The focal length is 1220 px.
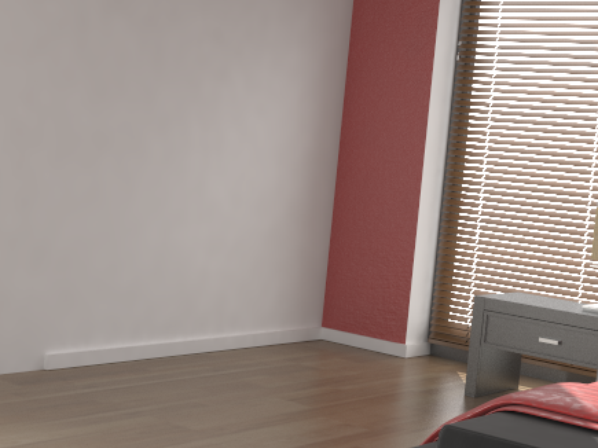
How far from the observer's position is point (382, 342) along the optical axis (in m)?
6.08

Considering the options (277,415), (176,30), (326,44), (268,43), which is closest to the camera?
(277,415)

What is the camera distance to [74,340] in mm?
4914

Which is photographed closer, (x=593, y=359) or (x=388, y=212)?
(x=593, y=359)

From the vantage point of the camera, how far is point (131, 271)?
5.14 m

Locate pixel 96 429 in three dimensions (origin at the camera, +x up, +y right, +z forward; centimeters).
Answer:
(-67, -66, 395)

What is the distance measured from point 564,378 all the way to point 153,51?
2.43m

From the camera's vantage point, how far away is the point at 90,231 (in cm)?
491

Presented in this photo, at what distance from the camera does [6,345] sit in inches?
182

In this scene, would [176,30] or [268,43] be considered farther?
[268,43]

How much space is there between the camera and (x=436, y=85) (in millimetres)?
5988

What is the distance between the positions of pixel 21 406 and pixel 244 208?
1.83m

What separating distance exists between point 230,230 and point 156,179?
58cm

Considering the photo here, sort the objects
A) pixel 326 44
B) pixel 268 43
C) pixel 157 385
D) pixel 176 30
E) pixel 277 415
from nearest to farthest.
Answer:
1. pixel 277 415
2. pixel 157 385
3. pixel 176 30
4. pixel 268 43
5. pixel 326 44

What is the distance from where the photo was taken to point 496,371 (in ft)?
17.5

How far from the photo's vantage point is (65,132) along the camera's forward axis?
4.73 meters

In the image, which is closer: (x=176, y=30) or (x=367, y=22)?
(x=176, y=30)

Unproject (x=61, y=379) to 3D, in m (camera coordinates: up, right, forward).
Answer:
(-0.60, -0.91, 4.64)

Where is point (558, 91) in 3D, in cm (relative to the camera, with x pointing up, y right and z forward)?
(62, 120, 578)

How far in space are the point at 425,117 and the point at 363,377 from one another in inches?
53.5

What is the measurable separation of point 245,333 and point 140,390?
1.27 meters

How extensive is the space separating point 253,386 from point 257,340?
3.13 feet

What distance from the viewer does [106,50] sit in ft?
15.9
